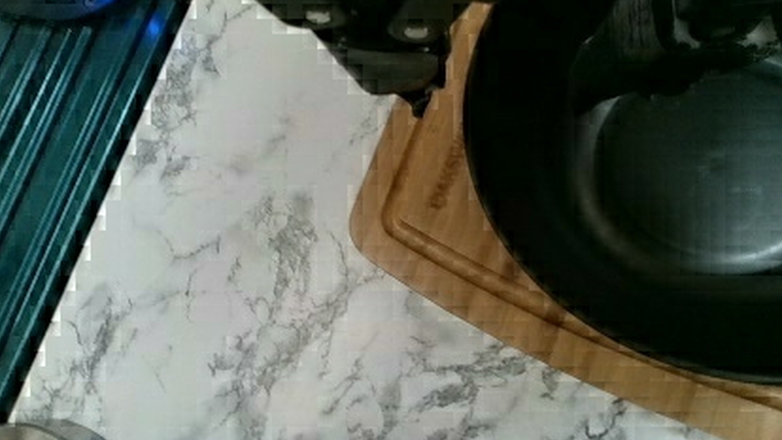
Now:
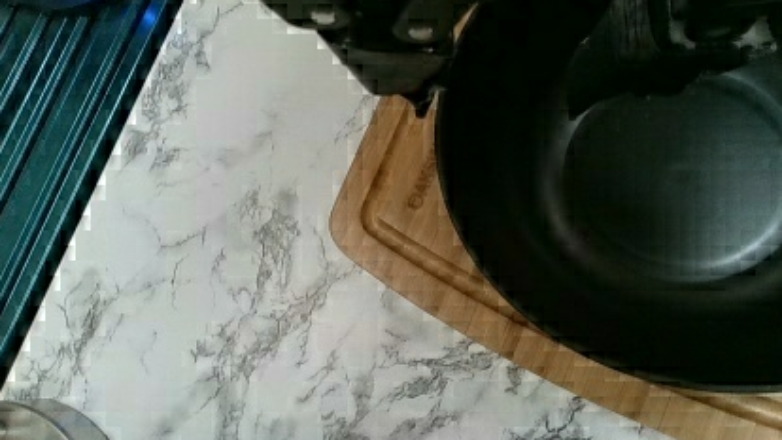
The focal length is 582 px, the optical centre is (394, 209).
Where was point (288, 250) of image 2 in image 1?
[305, 256]
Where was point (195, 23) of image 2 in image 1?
[202, 30]
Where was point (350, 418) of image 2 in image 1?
[377, 430]
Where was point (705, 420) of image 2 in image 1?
[759, 420]
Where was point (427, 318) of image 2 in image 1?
[456, 321]
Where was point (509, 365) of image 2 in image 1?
[544, 369]
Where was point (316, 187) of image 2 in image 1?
[332, 191]
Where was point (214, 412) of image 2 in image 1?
[234, 428]
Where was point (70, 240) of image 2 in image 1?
[81, 252]
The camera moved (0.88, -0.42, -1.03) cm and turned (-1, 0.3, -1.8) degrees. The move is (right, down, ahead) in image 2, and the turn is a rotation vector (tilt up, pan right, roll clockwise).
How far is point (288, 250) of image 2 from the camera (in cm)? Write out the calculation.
In image 1: (305, 256)
Lens distortion: small
Without the rotation = (305, 256) rotated by (1, -0.3, 1.8) degrees = (301, 243)
Parallax in x = 301 - 288 = 13 px
Pixels from centre = 301 - 394 = -93 px
Depth = (focal length * move right - pixels from centre * move ahead) / parallax = (582 * 0.88 - (-93) * (-1.03)) / 13 = (512.16 - 95.79) / 13 = 416.37 / 13 = 32.0 cm
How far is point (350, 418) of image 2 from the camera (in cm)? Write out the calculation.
In image 1: (377, 430)
Lens distortion: small
Without the rotation = (377, 430) rotated by (1, -0.3, 1.8) degrees = (367, 418)
Parallax in x = 367 - 350 = 17 px
Pixels from centre = 367 - 394 = -27 px
Depth = (focal length * move right - pixels from centre * move ahead) / parallax = (582 * 0.88 - (-27) * (-1.03)) / 17 = (512.16 - 27.81) / 17 = 484.35 / 17 = 28.5 cm
